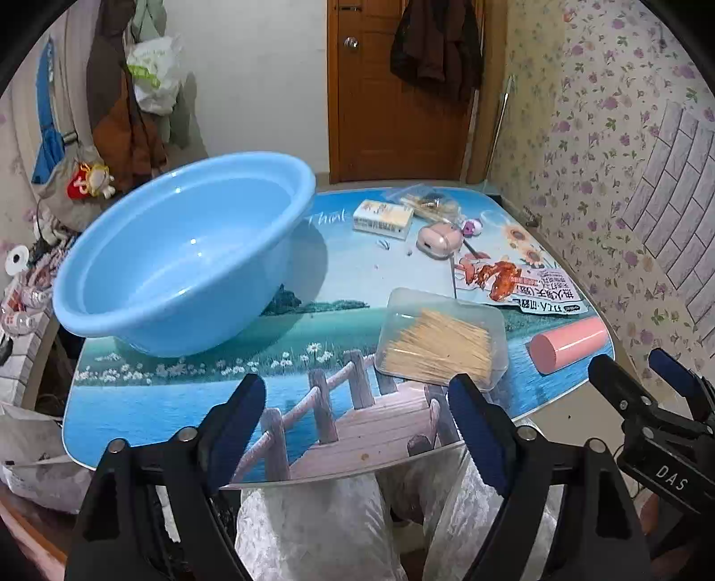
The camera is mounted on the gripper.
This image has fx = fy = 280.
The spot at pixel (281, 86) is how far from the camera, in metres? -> 1.1 m.
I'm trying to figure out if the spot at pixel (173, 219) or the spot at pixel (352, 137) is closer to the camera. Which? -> The spot at pixel (173, 219).
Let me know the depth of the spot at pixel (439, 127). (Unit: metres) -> 1.4 m.
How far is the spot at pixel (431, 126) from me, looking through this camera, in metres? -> 1.4 m.
